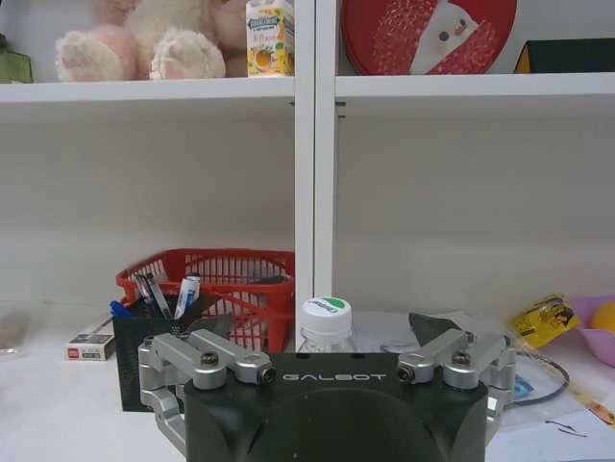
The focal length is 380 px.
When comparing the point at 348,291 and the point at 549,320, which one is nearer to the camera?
the point at 549,320

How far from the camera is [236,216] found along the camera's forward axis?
63.0cm

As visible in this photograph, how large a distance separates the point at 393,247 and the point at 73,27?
0.62m

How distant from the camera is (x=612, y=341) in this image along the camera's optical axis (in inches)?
18.03

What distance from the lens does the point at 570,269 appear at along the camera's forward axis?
1.927 ft

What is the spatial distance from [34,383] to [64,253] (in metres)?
0.28

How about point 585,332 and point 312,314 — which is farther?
point 585,332

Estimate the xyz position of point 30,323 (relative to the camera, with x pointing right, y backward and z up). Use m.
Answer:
(-0.443, -0.607, -0.147)

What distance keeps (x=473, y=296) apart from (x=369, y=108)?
1.211 feet

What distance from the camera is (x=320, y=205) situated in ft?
1.23

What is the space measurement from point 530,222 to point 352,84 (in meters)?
0.40

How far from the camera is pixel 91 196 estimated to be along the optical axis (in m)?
0.65

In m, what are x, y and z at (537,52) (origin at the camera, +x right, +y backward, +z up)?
(0.286, -0.452, 0.220)

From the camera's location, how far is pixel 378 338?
52.7 cm

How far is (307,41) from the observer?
0.34m

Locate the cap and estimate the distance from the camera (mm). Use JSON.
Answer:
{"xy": [326, 319], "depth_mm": 228}

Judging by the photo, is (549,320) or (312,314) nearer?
(312,314)

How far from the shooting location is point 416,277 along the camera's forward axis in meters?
0.62
